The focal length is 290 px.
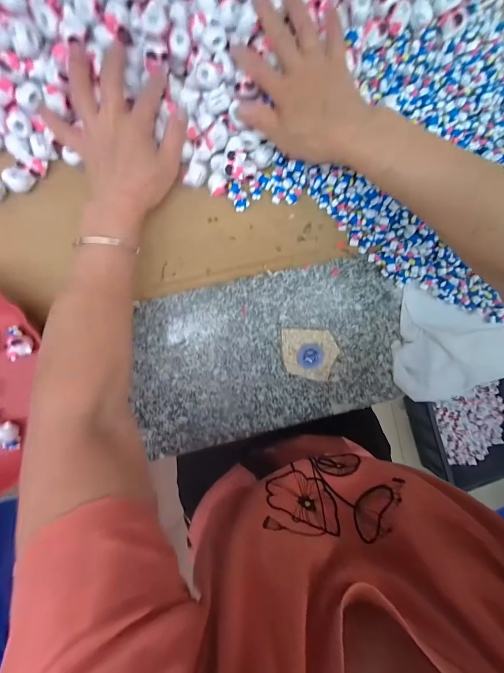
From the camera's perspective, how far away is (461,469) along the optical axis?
1.114 meters

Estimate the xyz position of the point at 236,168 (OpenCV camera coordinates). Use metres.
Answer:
(-0.017, -0.177, 0.298)

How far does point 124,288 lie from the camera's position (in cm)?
26.1

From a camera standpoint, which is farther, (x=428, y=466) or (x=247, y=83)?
(x=428, y=466)

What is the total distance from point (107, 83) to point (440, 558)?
0.463m

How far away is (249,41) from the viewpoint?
282 mm

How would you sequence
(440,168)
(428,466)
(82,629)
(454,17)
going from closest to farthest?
(82,629)
(440,168)
(454,17)
(428,466)

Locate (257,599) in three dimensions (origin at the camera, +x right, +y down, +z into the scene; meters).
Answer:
(0.003, 0.160, 0.183)

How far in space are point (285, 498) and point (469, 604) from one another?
0.128m

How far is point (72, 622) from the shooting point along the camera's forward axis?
0.138m

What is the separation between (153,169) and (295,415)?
0.319 meters

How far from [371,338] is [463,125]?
0.256 m

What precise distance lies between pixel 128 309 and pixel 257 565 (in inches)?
8.76

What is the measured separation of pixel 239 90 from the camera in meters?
0.292

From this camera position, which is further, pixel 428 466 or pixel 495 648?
pixel 428 466

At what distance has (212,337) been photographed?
1.162 ft

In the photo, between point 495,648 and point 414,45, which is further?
point 414,45

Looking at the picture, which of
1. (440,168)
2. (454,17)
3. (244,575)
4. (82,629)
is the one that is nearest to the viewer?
(82,629)

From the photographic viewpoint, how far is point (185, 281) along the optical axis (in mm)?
343

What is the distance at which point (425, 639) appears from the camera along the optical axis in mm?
167

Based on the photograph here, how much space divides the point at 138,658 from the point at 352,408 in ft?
0.994

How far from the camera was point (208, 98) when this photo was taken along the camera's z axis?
0.950ft

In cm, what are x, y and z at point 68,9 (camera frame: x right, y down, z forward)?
(-17.3, -30.8, 25.9)
